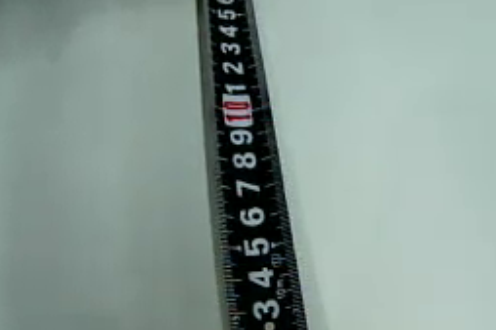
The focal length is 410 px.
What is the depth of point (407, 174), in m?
0.15
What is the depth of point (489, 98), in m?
0.16
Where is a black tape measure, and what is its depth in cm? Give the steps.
Position in the image: (258, 270)
Edge pixels: (210, 177), (280, 167)
Apparent size = √((280 - 210)² + (177 - 167)²) = 71 px
Actual size ≈ 2.2 cm
Distance = focal length · actual size / apparent size = 410 · 2.2 / 71 = 12.7 cm
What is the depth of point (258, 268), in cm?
11.8
